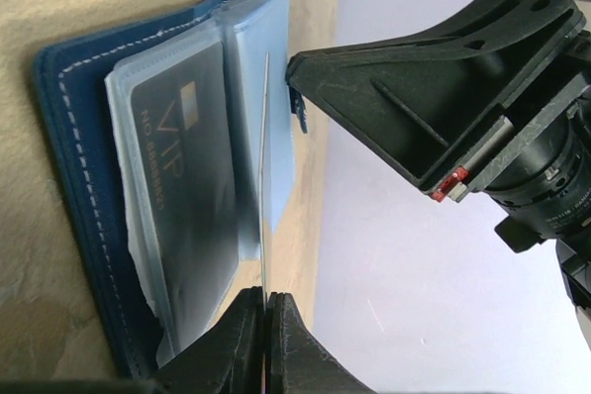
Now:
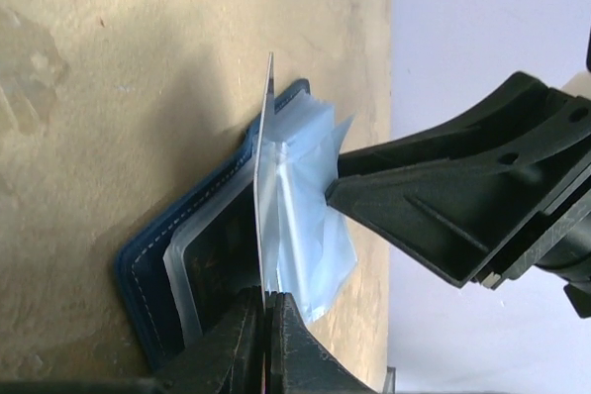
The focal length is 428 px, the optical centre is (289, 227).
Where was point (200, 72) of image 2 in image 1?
out of view
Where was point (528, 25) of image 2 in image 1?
hidden
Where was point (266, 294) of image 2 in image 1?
on the gripper
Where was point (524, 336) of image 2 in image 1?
[441, 374]
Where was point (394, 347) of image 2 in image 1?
hidden
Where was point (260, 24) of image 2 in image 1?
out of view
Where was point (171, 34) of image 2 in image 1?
out of view
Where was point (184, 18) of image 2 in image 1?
out of view
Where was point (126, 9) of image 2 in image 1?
out of view
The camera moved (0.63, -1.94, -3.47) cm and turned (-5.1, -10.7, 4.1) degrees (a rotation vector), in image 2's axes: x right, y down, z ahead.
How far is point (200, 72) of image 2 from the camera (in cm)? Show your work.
In image 1: out of view, so can't triangulate
Estimated depth ≈ 13.6 cm
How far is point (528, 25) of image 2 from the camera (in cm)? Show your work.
In image 1: hidden, so can't triangulate
Estimated depth ≈ 50.0 cm
